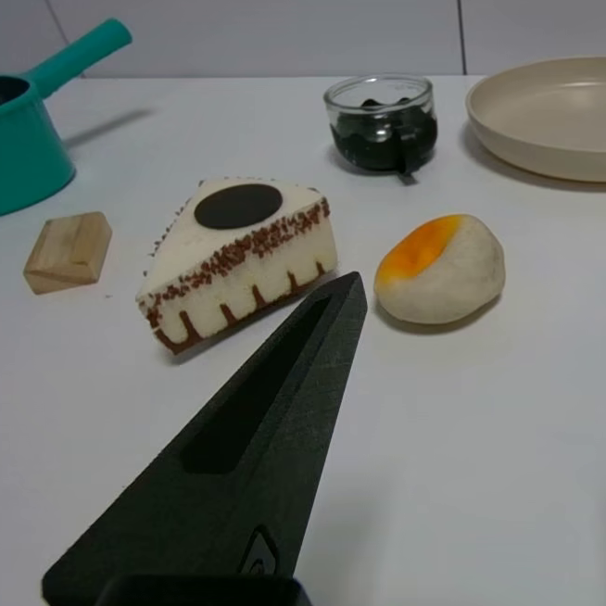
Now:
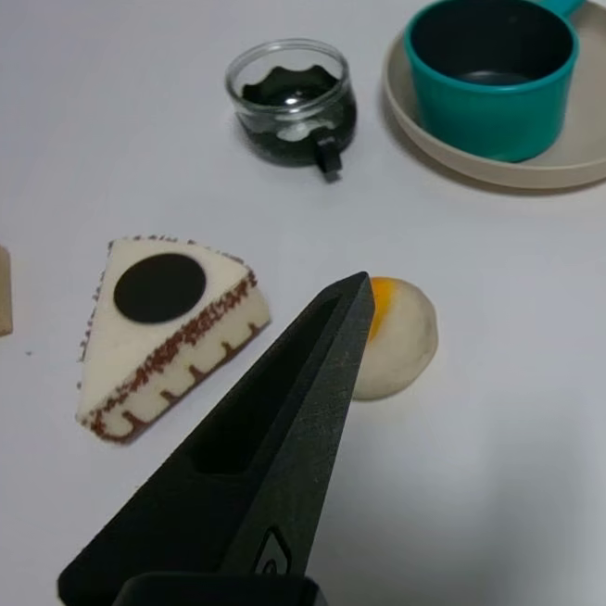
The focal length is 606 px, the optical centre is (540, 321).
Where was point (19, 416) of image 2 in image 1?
[84, 341]
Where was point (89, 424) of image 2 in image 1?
[146, 309]
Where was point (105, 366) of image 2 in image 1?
[173, 259]
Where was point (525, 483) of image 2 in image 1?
[602, 408]
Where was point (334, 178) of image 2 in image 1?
[411, 182]
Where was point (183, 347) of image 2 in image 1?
[250, 257]
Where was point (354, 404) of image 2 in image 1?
[415, 338]
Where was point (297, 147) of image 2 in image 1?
[380, 150]
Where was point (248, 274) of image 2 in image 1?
[322, 201]
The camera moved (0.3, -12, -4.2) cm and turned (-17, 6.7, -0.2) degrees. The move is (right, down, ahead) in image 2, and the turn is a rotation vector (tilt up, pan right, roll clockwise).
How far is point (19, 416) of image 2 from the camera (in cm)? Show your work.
In image 1: (84, 341)
Lens distortion: too large to triangulate
Depth ~ 29.7 cm
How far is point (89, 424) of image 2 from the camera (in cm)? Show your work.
In image 1: (146, 309)
Lens distortion: small
With the camera's turn undone = (146, 309) rotated by (17, -6.7, 0.2) degrees = (10, 110)
Parallax in y = 110 - 424 = -314 px
Pixels from centre = 110 - 321 = -211 px
Depth = (focal length * move down - pixels from centre * move ahead) / parallax = (606 * (-12) - (-211) * (-4.2)) / (-314) = (-7272 - 886.2) / (-314) = -8158.2 / (-314) = 26.0 cm
